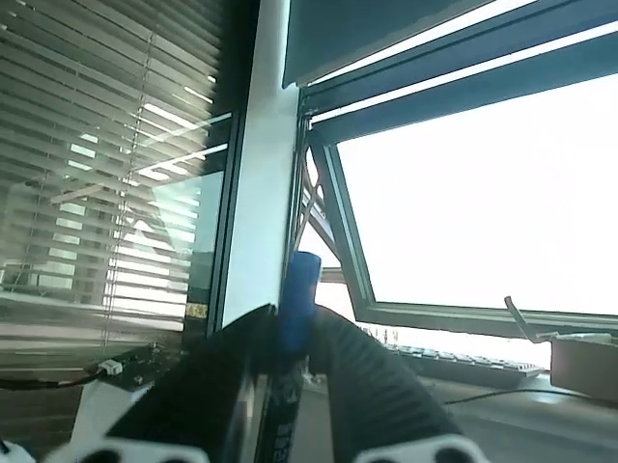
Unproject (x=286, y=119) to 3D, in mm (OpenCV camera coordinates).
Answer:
(-73, -246, 947)

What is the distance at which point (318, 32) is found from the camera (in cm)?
74.0

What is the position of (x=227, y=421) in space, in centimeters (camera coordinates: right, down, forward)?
(-1.8, 3.6, 8.3)

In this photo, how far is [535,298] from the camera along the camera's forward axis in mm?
769

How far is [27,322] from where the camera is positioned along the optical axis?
1.964 ft

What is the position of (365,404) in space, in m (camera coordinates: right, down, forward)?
(0.009, 0.035, 0.088)

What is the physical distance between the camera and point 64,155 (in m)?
0.639

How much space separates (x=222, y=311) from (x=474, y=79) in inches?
23.04

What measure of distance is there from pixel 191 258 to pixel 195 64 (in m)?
0.359

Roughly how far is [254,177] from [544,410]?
634 mm

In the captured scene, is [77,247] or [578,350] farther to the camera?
[77,247]

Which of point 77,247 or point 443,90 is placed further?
point 443,90

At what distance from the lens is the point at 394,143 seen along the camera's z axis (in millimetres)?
881

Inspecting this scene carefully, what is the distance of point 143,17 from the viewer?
2.427 feet

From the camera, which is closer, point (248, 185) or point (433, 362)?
point (433, 362)

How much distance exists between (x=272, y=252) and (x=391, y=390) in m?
0.797

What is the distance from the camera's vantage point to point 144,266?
721mm

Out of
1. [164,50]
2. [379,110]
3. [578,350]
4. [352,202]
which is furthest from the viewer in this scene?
[352,202]

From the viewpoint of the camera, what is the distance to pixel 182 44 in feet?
2.584

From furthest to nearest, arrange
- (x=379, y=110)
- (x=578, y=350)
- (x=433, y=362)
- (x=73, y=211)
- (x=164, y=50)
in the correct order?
(x=379, y=110)
(x=164, y=50)
(x=73, y=211)
(x=433, y=362)
(x=578, y=350)

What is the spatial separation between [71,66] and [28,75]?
0.064 m

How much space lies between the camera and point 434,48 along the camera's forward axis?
0.759 metres

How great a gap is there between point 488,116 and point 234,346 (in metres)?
0.738
